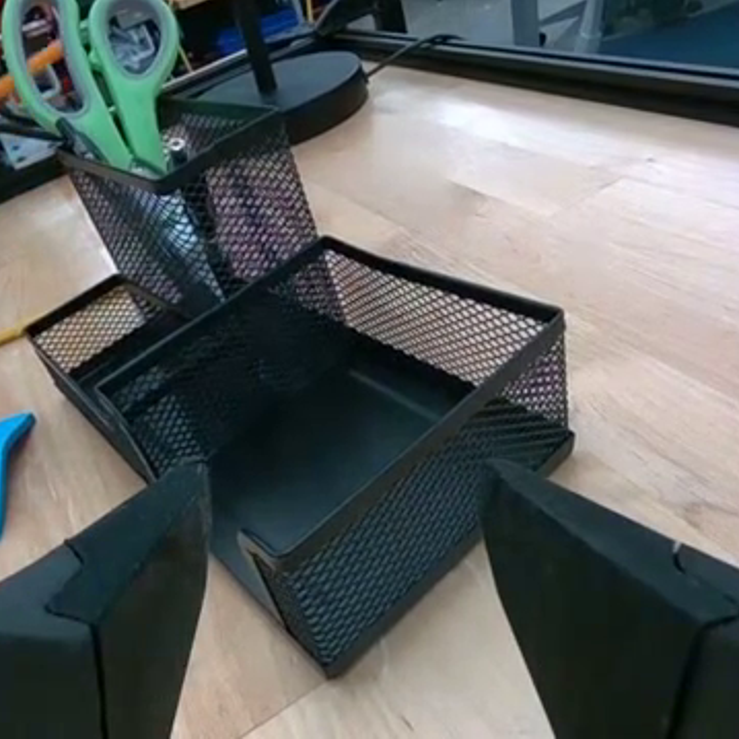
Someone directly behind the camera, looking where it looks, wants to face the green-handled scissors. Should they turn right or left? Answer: Left
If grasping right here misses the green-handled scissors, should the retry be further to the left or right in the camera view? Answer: Left
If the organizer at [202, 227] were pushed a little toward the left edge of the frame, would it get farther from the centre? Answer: Yes
